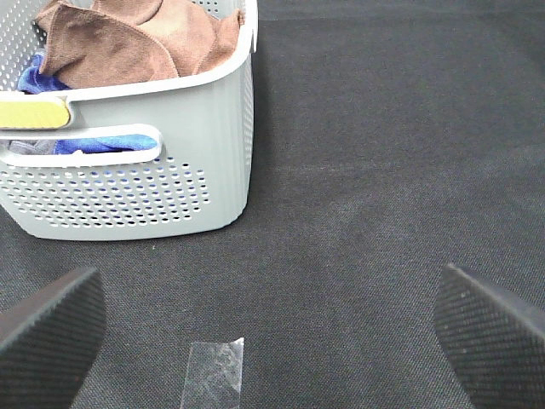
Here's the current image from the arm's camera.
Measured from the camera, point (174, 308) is 37 cm away.
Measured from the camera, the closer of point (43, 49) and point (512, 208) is point (512, 208).
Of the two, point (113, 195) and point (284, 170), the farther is point (284, 170).
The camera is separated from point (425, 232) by 42 cm.
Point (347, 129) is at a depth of 52 cm.
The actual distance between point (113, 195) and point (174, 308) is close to 11 cm.
